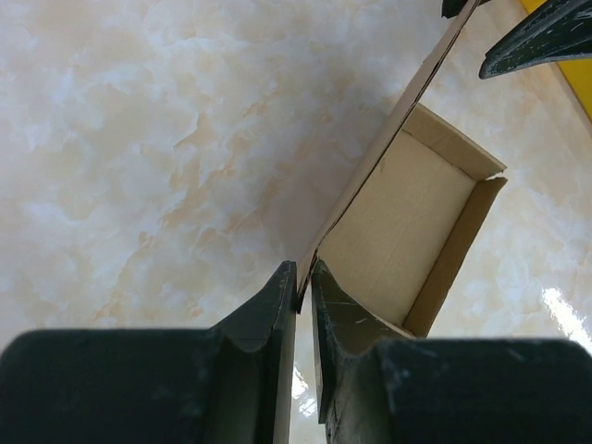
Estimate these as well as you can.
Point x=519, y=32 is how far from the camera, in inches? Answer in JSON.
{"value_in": 5.8}
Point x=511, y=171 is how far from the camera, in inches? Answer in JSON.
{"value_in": 10.9}
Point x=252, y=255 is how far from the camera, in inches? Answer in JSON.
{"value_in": 8.8}
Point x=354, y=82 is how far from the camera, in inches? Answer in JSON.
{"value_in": 9.8}
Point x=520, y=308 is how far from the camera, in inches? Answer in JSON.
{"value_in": 10.6}
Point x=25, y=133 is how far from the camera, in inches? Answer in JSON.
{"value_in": 7.8}
